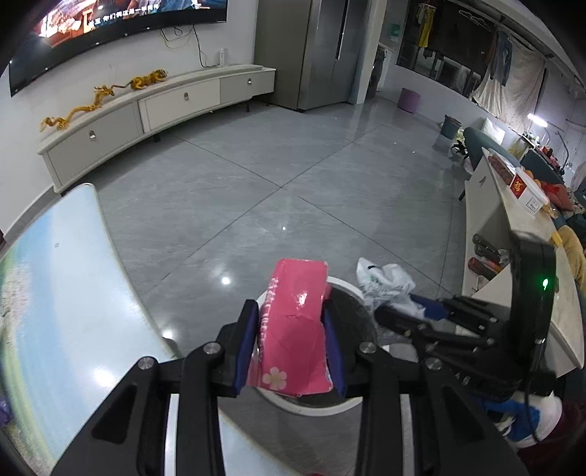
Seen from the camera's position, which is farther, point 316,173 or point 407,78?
point 407,78

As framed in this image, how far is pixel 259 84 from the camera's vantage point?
1.47m

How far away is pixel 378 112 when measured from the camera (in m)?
2.16

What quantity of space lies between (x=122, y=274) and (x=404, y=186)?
4.371 feet

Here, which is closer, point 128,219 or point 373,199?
point 128,219

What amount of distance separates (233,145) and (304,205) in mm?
641

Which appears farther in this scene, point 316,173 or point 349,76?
point 349,76

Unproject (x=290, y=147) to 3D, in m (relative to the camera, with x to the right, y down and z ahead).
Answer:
(0.005, -0.588, 1.243)

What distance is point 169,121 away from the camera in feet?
3.62

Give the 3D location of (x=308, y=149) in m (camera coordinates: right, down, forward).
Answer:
(0.110, -0.576, 1.247)

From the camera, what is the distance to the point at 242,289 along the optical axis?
66.0 centimetres

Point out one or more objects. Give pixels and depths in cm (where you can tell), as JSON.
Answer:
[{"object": "pink box", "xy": [293, 323], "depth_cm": 10.3}, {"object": "table", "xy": [55, 293]}]

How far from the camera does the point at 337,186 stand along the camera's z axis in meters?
1.04

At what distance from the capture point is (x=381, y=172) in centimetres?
119.6

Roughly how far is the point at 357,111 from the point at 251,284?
216.2 centimetres

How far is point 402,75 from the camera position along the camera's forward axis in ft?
8.12

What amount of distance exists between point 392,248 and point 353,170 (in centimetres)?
53.8

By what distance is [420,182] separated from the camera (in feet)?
4.01
